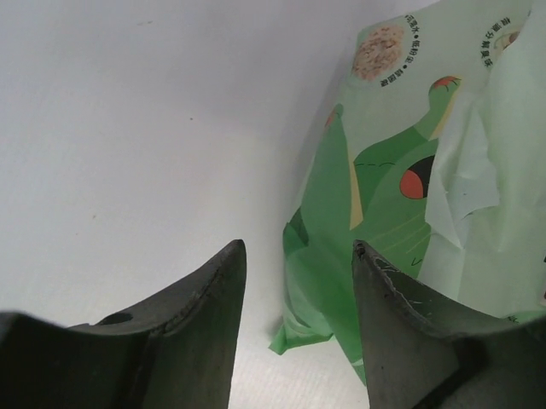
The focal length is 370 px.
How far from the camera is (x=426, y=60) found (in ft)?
0.626

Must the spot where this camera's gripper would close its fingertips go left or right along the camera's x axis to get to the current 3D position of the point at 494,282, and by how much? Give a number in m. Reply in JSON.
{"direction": "right", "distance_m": 0.073}

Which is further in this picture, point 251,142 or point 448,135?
point 251,142

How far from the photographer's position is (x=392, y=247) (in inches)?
6.94

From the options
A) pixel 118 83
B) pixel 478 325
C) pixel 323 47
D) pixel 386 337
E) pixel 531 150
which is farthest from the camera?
pixel 323 47

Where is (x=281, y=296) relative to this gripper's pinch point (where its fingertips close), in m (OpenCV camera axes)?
(-0.003, 0.050, 0.124)

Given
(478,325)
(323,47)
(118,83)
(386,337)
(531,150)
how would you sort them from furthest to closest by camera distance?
(323,47)
(118,83)
(531,150)
(386,337)
(478,325)

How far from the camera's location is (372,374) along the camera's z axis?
0.335 ft

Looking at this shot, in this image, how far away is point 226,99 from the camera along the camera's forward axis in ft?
0.826

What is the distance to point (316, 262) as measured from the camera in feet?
0.656

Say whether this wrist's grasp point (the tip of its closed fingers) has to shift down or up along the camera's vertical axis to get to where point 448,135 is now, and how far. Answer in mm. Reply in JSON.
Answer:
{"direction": "up", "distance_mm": 48}

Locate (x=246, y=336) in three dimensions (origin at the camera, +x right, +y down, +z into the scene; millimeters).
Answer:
(-19, 97, 270)

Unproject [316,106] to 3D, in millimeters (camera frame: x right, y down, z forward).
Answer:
(31, -70, 263)

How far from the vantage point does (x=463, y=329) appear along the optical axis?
60mm

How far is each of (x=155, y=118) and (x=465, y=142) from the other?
0.613 ft

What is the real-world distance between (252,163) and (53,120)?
0.125 m

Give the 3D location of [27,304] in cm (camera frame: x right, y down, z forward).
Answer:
(-15.4, 6.3, 24.2)

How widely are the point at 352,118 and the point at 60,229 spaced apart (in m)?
0.194

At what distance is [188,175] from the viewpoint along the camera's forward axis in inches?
9.92

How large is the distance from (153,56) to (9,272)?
0.162m

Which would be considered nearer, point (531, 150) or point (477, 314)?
point (477, 314)

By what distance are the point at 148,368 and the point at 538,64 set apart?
17.5 cm

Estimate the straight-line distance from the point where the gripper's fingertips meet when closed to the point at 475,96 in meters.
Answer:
0.104

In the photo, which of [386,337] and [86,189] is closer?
[386,337]

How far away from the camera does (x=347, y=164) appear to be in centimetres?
20.6

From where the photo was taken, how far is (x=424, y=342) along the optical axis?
0.192 feet

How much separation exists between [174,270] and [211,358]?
0.172m
